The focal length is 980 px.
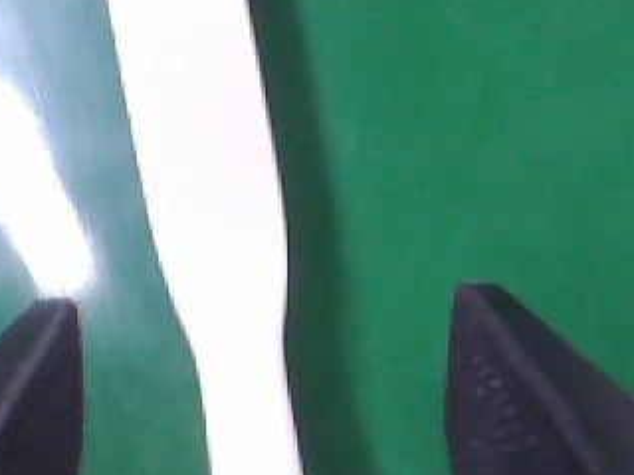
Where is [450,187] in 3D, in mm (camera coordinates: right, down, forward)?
(43, -16, 320)

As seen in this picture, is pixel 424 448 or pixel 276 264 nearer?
pixel 276 264

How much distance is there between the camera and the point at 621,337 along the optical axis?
0.322 meters

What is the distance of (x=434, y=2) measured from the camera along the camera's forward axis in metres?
0.321

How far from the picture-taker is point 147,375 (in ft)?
1.046

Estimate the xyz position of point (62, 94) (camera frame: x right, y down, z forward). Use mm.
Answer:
(-84, -47, 319)

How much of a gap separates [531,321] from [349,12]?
22.7 cm

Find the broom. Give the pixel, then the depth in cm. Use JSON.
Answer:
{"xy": [187, 131], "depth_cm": 26.5}

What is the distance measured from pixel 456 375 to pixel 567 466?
0.035 meters

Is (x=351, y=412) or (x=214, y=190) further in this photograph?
(x=351, y=412)

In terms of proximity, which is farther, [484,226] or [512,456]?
[484,226]

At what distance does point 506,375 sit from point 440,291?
221 millimetres

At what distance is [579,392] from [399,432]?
23.0 cm

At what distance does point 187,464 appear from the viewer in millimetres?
319

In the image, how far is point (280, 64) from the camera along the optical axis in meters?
0.320

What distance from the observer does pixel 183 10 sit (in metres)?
0.265

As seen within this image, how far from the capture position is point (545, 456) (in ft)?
0.300

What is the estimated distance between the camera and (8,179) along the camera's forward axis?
1.045 ft
